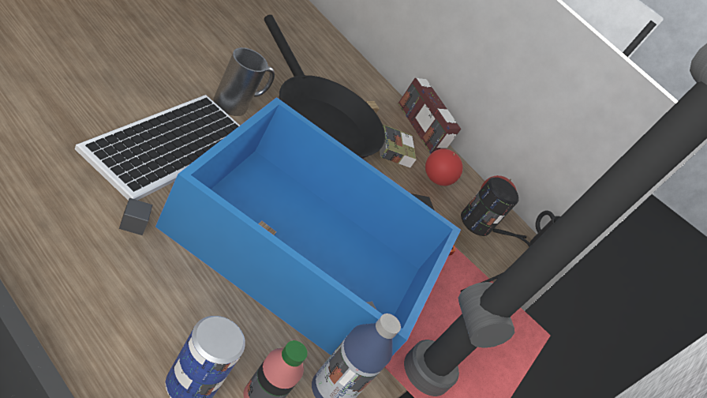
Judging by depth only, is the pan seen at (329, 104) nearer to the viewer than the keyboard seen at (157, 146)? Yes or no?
no

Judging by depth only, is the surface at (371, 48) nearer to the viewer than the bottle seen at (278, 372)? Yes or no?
no

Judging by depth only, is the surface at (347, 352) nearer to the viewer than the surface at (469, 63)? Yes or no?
yes

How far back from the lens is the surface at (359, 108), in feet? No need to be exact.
around 5 feet

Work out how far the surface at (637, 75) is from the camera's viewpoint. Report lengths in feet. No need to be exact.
around 4 feet

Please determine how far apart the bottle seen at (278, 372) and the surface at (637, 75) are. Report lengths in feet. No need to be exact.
around 3 feet

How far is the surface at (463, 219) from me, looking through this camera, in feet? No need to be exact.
around 5 feet

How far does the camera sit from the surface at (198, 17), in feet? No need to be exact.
around 5 feet

